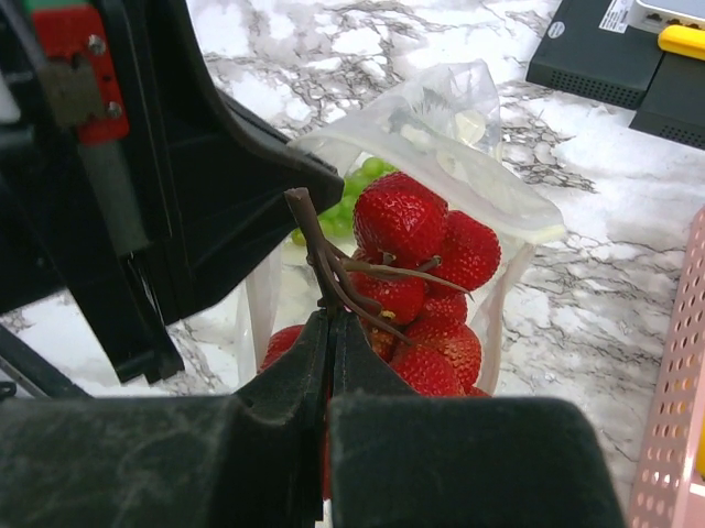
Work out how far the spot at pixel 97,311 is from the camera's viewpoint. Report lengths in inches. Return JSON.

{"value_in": 3.7}

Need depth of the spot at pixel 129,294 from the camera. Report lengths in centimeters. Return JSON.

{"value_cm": 9.7}

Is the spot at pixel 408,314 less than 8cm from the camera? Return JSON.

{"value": false}

